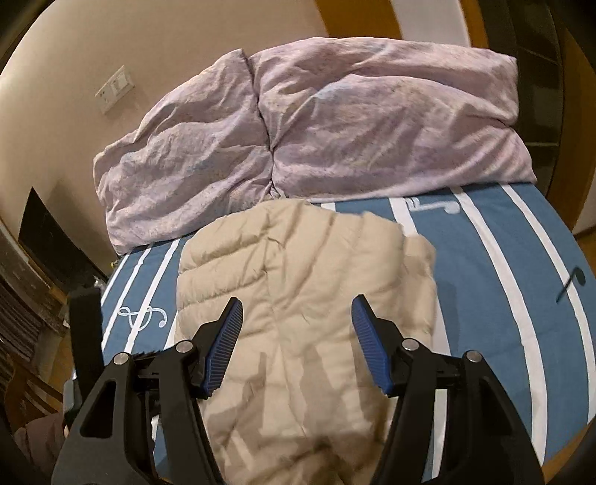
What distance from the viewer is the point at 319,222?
215 millimetres

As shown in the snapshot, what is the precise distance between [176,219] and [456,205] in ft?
2.030

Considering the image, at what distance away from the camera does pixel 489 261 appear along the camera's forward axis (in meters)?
0.244

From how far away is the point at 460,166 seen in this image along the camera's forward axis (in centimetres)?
32.2

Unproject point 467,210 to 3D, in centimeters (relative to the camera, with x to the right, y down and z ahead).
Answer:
(29.7, -5.5, 31.8)

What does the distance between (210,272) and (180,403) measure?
0.642ft

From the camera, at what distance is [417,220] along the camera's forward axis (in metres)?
0.345

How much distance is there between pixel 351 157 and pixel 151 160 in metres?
0.459

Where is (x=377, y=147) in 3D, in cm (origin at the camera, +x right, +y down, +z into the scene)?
(13.8, -16.2, 35.4)

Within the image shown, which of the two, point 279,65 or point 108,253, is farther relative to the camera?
point 108,253

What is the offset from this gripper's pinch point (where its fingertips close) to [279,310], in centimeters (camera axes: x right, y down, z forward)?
(-1.5, 1.9, 5.1)

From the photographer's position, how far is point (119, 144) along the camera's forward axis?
443 mm

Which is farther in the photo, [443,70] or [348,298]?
[443,70]

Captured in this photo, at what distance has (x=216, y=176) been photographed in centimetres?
47.6

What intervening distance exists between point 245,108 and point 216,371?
0.472 metres

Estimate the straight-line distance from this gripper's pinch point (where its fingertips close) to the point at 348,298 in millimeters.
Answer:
51

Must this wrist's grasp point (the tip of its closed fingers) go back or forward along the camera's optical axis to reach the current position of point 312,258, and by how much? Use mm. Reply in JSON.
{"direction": "forward", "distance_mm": 63}

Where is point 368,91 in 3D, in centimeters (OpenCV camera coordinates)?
(11.5, -24.5, 30.2)

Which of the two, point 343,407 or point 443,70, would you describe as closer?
point 343,407

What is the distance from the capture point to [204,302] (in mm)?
225

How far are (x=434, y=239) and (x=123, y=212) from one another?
77.3 centimetres

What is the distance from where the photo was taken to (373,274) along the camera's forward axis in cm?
16.7

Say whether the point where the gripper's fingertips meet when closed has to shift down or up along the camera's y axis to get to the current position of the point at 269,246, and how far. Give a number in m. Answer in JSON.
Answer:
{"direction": "up", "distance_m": 0.032}

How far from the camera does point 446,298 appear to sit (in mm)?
241

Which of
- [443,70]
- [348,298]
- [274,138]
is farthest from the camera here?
[274,138]

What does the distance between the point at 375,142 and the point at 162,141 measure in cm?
45.7

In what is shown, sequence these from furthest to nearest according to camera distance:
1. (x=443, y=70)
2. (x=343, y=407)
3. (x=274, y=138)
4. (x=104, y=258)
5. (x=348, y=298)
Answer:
1. (x=104, y=258)
2. (x=274, y=138)
3. (x=443, y=70)
4. (x=348, y=298)
5. (x=343, y=407)
